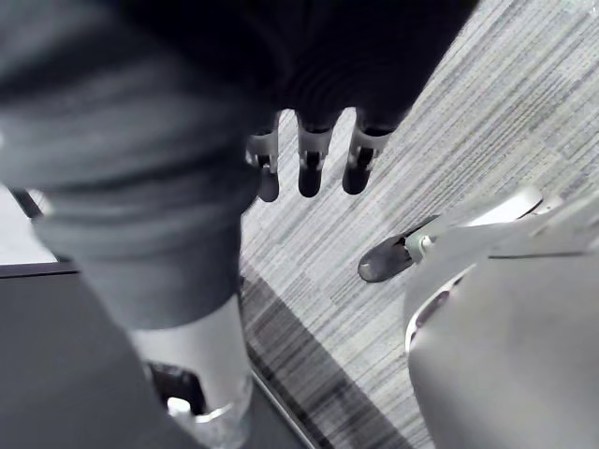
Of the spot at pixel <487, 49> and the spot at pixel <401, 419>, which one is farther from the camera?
spot at pixel <401, 419>
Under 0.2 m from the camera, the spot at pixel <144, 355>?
Yes
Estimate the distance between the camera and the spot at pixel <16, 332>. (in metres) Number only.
0.265
